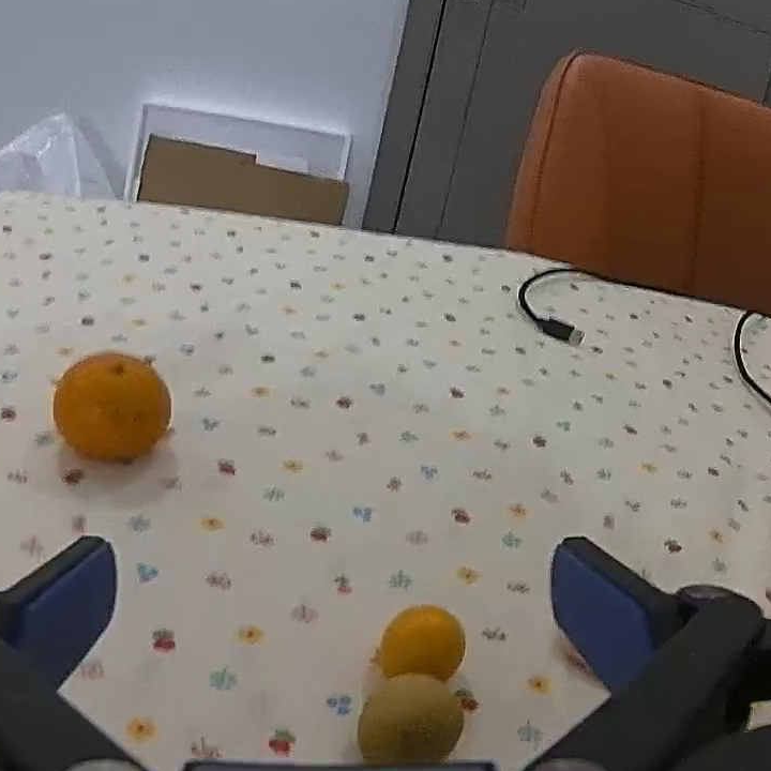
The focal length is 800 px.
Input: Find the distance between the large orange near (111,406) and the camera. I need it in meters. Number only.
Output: 0.267
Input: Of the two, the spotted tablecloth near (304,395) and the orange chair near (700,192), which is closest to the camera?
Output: spotted tablecloth
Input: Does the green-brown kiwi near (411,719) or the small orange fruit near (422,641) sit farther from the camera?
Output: small orange fruit
